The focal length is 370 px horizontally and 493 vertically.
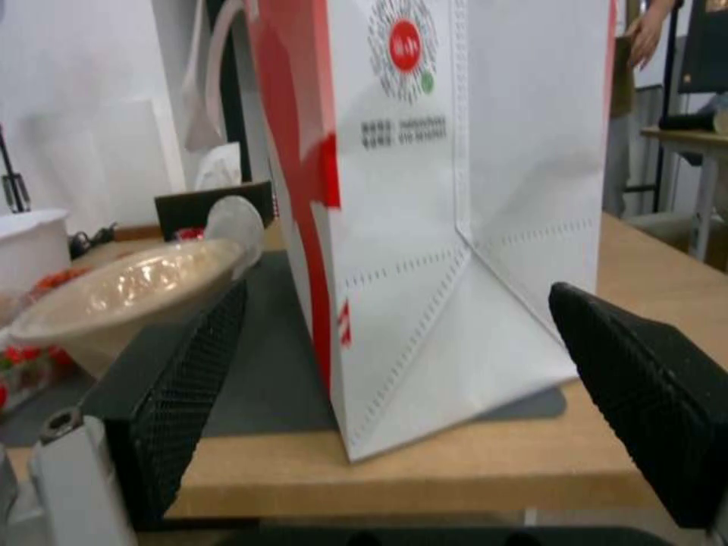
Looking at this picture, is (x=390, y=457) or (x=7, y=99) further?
(x=7, y=99)

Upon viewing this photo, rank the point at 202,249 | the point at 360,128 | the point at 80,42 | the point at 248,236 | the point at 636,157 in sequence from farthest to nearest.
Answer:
the point at 636,157, the point at 80,42, the point at 248,236, the point at 202,249, the point at 360,128

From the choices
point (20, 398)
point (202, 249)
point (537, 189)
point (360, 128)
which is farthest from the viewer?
point (202, 249)

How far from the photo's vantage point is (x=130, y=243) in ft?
2.713

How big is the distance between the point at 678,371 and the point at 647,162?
3.395 meters

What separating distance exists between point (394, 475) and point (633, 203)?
3298mm

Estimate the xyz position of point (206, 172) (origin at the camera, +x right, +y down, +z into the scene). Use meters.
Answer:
(-0.347, -0.168, 0.795)

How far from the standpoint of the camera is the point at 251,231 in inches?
21.25

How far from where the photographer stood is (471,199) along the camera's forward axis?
0.718 feet

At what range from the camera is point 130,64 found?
0.799 m

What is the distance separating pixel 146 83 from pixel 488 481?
913 millimetres

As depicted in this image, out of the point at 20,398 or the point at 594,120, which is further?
the point at 20,398

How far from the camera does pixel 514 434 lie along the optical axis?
0.229 metres

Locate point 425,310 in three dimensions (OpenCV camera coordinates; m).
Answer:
(0.036, 0.016, 0.222)

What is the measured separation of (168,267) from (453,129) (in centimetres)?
36.2

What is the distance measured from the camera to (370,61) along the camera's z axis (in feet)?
0.609

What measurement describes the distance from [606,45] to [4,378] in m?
0.515

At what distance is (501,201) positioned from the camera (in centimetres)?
22.5

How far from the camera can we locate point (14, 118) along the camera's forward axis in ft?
2.773

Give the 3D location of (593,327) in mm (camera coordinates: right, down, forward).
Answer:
(62, 10, 99)

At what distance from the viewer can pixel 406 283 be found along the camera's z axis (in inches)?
8.45

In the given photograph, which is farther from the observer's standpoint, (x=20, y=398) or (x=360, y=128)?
(x=20, y=398)

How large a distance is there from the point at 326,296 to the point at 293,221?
0.228ft
